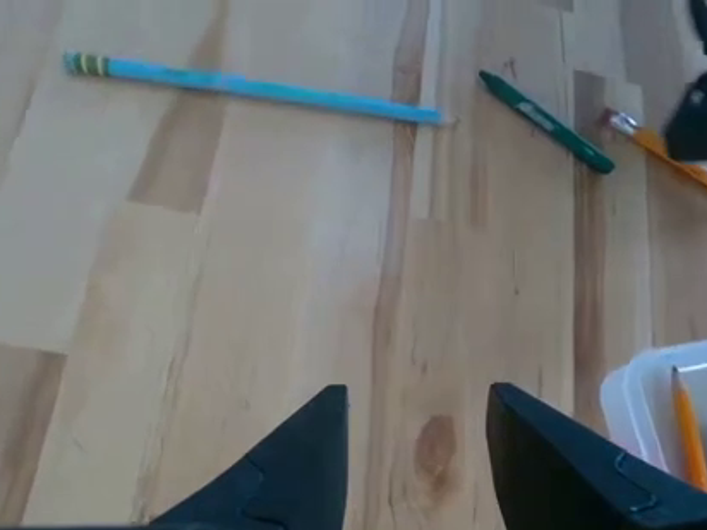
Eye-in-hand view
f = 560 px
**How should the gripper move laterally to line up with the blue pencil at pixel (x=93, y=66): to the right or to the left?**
left

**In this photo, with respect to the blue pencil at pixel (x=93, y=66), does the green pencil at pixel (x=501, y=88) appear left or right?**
right

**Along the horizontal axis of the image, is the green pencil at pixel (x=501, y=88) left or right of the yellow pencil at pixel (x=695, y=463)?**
left

